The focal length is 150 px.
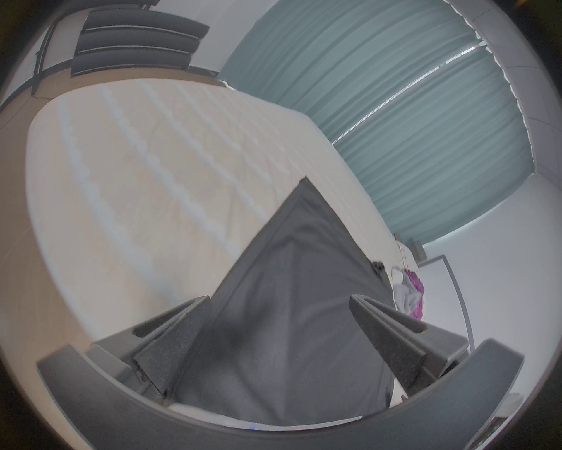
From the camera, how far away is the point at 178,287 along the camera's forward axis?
11.3cm

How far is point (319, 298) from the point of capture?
21.4 cm

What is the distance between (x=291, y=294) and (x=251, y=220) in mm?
111

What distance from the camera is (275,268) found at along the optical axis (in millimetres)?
187

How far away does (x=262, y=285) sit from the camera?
0.16m

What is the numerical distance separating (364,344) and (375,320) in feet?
1.01

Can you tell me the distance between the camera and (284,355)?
0.453ft

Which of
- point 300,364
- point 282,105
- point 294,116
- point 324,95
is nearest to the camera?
point 300,364

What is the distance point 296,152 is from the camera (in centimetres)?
45.1

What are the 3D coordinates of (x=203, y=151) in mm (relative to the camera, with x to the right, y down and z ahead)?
(-116, -110, 200)

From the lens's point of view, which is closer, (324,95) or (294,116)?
(294,116)

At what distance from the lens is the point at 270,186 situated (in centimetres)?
27.0

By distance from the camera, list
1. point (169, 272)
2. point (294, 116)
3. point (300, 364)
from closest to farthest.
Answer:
point (169, 272), point (300, 364), point (294, 116)

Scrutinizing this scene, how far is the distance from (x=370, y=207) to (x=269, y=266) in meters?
1.04

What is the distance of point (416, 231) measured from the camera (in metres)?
1.46

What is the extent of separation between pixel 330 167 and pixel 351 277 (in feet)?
1.68

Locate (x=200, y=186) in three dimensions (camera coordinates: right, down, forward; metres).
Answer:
(-0.100, -0.048, 0.173)

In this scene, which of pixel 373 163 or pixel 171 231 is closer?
pixel 171 231

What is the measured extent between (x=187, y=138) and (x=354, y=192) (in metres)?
0.81

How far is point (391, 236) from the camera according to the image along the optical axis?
3.919 ft

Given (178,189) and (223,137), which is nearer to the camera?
(178,189)

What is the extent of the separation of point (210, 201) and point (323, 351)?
0.26 meters

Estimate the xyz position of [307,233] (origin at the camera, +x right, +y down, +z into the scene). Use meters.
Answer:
(0.047, 0.015, 0.266)
